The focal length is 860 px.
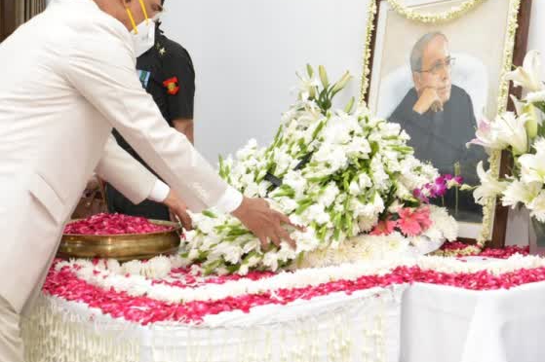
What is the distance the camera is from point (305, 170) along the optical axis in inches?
93.7

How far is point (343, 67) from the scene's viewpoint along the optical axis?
10.9 ft

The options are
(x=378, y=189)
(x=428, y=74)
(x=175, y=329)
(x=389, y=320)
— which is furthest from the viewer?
(x=428, y=74)

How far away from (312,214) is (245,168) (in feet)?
1.10

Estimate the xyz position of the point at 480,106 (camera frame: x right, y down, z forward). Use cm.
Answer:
(65, -23, 269)

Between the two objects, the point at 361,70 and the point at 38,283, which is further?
the point at 361,70

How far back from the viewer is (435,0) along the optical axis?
2.88m

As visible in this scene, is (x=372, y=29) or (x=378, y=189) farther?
(x=372, y=29)

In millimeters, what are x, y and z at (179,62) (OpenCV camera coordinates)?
(-380, -486, 3494)

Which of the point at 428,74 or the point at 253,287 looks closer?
the point at 253,287

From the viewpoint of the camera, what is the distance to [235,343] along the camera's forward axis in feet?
5.74

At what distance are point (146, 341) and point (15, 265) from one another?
1.35ft

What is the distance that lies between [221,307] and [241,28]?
95.3 inches

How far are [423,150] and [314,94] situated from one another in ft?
1.78

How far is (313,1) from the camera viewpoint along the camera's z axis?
3.49 m

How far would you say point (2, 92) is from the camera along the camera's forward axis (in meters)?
1.94

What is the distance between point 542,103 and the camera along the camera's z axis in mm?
2432

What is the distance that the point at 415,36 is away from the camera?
2916 mm

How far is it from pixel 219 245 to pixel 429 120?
93 cm

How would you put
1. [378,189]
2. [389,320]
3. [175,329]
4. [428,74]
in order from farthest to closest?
1. [428,74]
2. [378,189]
3. [389,320]
4. [175,329]

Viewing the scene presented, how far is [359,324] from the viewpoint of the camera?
6.42 ft

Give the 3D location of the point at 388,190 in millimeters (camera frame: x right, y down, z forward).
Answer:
(321, 26, 2391)

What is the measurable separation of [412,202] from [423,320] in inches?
20.2
